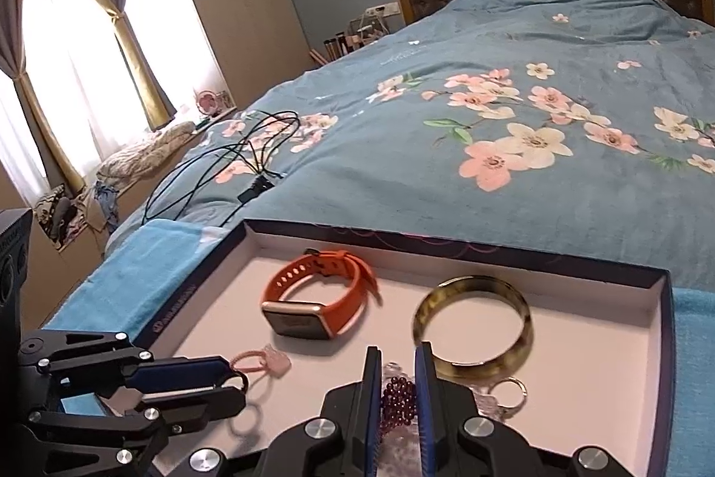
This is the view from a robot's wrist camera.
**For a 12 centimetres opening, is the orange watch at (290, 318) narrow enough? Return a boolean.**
true

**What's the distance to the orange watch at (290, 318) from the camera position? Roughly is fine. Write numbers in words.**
twenty centimetres

